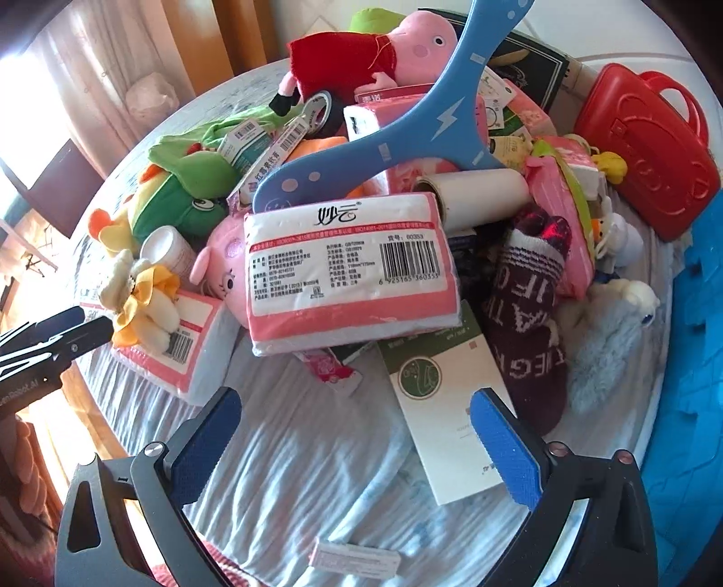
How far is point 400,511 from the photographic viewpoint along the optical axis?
17.5 centimetres

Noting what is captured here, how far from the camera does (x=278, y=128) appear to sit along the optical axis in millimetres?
232

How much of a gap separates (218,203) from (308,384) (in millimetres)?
178

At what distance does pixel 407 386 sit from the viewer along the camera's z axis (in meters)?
0.183

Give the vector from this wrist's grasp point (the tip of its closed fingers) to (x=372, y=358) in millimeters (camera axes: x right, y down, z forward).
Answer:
(11, 3, 90)

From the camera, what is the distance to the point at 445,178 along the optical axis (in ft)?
0.546

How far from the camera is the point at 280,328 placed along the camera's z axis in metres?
0.132

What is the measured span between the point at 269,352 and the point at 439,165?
0.172m

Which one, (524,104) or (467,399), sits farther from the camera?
(524,104)

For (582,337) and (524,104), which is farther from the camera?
(524,104)

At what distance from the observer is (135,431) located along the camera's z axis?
19.7 cm

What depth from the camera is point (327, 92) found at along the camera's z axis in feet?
0.626

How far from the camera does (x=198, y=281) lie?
18.8 centimetres

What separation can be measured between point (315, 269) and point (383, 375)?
0.116 m

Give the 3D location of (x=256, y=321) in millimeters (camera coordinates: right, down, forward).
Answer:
(-50, 6, 133)

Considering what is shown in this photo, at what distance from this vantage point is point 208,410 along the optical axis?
8.4 cm

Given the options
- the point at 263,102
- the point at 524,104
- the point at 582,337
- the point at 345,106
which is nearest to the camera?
the point at 582,337

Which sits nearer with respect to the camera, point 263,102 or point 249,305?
point 249,305

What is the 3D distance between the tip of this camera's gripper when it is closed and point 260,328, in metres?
0.056

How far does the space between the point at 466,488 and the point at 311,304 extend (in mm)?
159

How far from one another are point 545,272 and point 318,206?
13.9 centimetres

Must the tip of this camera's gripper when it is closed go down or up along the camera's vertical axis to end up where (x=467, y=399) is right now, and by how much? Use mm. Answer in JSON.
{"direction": "down", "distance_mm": 24}

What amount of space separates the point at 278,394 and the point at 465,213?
194mm

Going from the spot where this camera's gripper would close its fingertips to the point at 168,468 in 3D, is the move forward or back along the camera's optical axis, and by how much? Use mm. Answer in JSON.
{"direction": "back", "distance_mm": 74}

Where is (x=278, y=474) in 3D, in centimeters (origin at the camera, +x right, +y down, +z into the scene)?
(-6.3, 13.2, 18.8)

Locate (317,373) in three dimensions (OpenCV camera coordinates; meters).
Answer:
(-0.031, 0.051, 0.215)

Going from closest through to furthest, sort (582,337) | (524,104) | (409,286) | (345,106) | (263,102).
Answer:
(409,286) < (582,337) < (345,106) < (524,104) < (263,102)
